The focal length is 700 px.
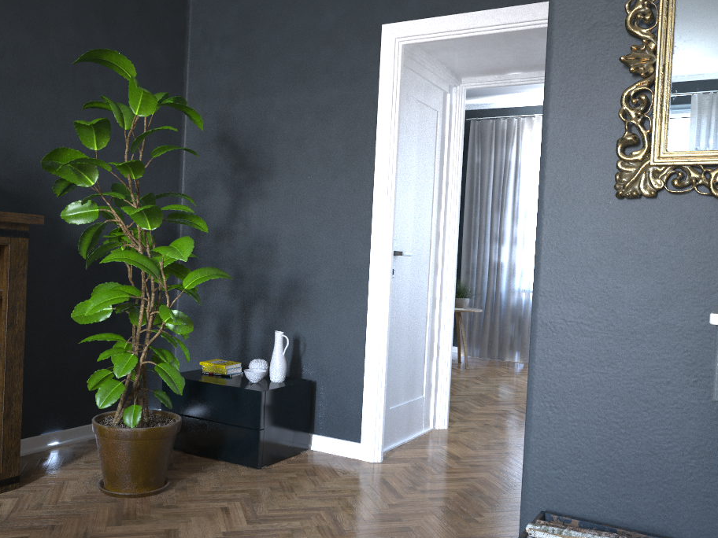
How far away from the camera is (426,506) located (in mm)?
2996

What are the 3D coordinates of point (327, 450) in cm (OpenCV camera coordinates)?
(-17, 98, 376)

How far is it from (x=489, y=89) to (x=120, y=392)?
594 cm

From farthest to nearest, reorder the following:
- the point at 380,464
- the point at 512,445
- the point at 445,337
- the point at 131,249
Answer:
the point at 445,337 > the point at 512,445 > the point at 380,464 > the point at 131,249

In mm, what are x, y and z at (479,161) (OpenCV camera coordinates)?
(1403, -1256, 8217)

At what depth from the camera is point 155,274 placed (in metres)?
2.87

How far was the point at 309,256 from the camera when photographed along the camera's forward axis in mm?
3874

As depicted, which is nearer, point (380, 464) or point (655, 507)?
point (655, 507)

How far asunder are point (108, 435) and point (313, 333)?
51.6 inches

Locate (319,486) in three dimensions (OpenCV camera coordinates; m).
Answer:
(-0.18, 1.00, 3.19)

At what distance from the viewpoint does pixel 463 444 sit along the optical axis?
13.5ft

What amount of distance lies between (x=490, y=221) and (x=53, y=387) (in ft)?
18.4

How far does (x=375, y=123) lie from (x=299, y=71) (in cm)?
59

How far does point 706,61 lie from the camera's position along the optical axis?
75.2 inches

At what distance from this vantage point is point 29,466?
325 centimetres

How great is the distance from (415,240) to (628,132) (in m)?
2.17

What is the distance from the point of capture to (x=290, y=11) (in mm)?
3961

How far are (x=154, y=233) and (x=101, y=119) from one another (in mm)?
1220

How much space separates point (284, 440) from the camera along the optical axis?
11.7 feet

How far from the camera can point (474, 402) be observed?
542cm

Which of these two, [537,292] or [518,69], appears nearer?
[537,292]

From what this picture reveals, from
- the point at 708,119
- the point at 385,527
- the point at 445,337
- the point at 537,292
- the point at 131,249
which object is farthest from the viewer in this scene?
the point at 445,337

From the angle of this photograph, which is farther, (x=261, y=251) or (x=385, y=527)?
(x=261, y=251)
